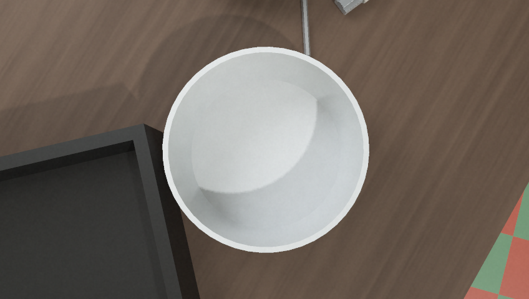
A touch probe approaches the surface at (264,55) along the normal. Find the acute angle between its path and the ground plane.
About 2°
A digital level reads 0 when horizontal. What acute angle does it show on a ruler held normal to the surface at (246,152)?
About 90°
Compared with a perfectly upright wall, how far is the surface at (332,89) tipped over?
About 5°
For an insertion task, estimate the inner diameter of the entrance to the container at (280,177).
About 109mm
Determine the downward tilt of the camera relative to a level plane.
About 86°
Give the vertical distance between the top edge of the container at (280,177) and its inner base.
About 49mm
